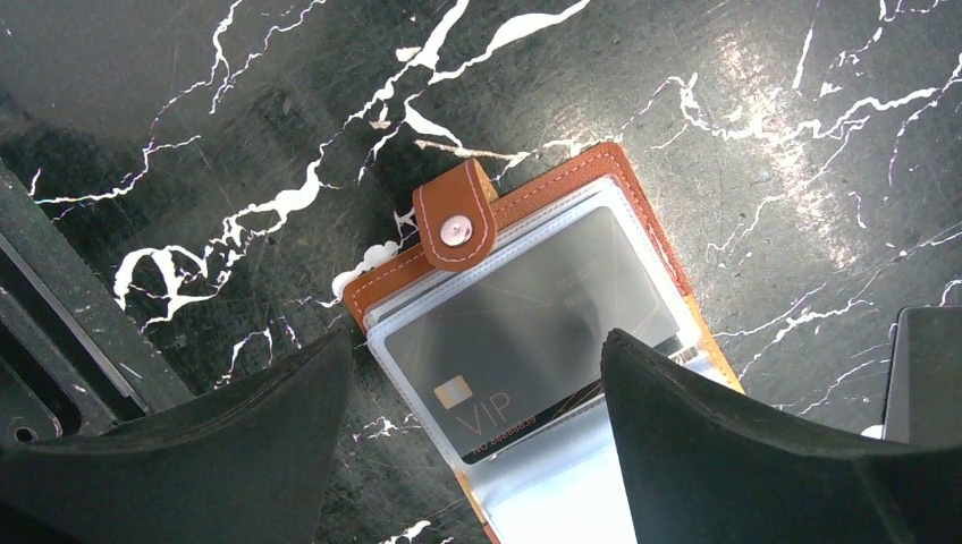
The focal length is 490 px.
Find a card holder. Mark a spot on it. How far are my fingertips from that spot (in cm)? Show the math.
Where the fingertips would meet: at (475, 340), depth ≈ 14.9 cm
Card holder: at (539, 266), depth ≈ 15.6 cm
Ahead = object depth − fingertip depth = 15.6 − 14.9 = 0.7 cm
Right of the fingertips ≈ 2.0 cm
Down from the fingertips ≈ -2.2 cm
Distance = √(ahead² + right² + down²) = √(0.7² + 2.0² + (-2.2)²) = 3.1 cm
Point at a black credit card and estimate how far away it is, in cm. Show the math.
Pixel: (496, 356)
Edge pixels: (426, 405), (645, 272)
Size in the image = √((645 − 426)² + (405 − 272)²) = 256 px
True size ≈ 8.4 cm
Depth = focal length × true size / size in the image = 490 × 8.4 / 256 = 16.1 cm
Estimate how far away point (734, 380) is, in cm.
16.4
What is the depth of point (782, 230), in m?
0.16
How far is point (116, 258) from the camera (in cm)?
17.3
